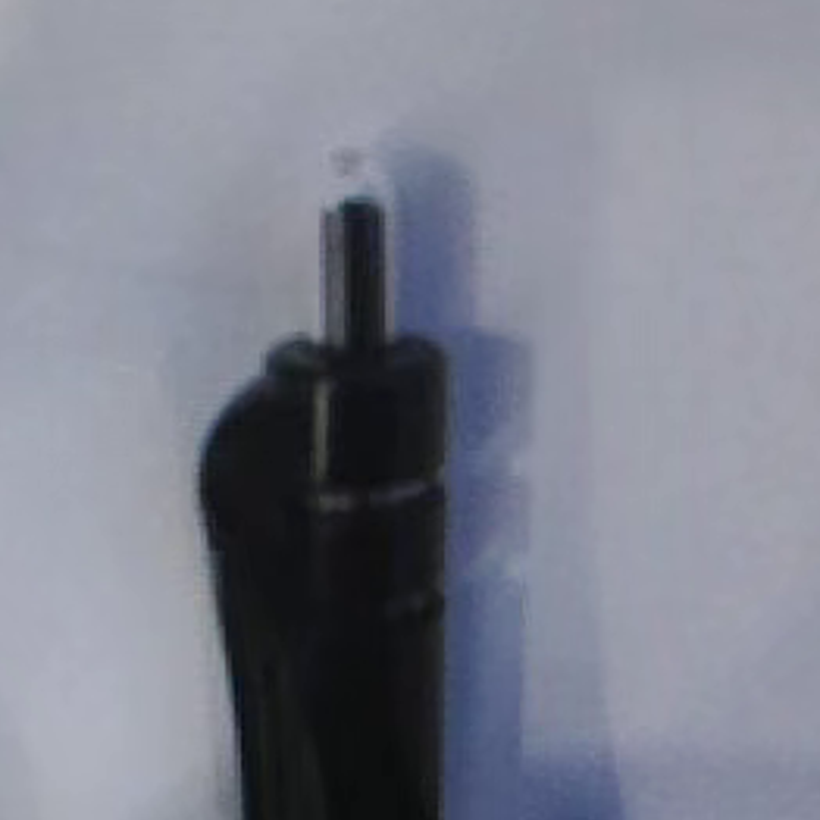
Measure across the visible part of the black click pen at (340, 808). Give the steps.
True size ≈ 1.4 cm
Edge pixels: (241, 807), (438, 810)
Size in pixels = √((438 - 241)² + (810 - 807)²) = 197 px
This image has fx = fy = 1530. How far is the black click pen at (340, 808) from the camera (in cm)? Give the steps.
Distance from the camera = focal length · true size / size in pixels = 1530 · 1.4 / 197 = 10.9 cm
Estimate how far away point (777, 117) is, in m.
0.09
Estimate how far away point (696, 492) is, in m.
0.10
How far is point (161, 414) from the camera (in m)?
0.10
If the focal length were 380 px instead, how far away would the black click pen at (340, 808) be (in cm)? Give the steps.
Distance from the camera = focal length · true size / size in pixels = 380 · 1.4 / 197 = 2.7 cm
